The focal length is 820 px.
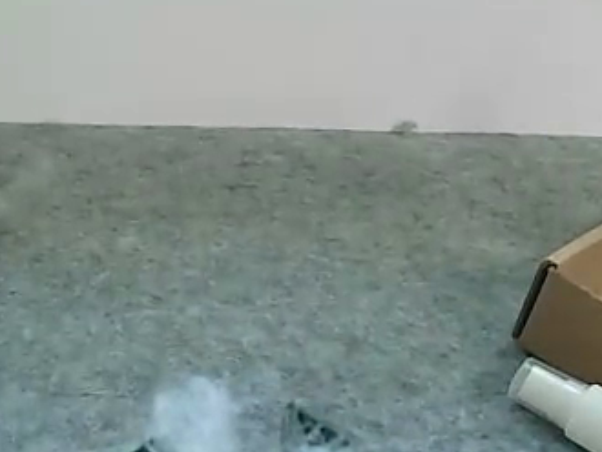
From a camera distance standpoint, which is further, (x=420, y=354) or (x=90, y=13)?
(x=90, y=13)

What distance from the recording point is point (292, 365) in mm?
305

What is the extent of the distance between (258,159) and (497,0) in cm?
15.7

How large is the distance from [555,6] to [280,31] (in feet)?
0.51

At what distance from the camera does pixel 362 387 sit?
30.1 centimetres

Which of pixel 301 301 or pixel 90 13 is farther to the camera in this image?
pixel 90 13

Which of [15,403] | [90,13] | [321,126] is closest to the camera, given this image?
[15,403]

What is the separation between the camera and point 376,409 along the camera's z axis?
29.2 cm

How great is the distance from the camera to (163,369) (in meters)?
0.29

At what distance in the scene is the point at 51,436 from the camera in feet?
0.84

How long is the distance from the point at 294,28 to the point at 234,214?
4.55 inches

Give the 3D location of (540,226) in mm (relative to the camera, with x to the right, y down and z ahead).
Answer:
(120, 1, 423)

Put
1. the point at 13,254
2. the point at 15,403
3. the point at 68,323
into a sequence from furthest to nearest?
the point at 13,254 → the point at 68,323 → the point at 15,403

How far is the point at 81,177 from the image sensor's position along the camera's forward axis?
1.292 ft

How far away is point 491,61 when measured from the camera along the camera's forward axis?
0.48m

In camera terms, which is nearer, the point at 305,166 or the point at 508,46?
the point at 305,166

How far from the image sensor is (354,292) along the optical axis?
1.152 ft

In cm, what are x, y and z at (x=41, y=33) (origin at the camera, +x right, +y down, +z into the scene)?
(-12.8, -9.4, 41.0)

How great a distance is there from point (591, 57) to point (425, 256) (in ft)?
0.64

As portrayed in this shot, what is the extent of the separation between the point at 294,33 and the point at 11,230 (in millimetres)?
185

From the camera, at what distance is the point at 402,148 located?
47.0 cm

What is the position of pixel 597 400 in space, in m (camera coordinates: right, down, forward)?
(0.102, 0.060, 0.287)

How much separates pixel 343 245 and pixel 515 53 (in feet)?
0.59
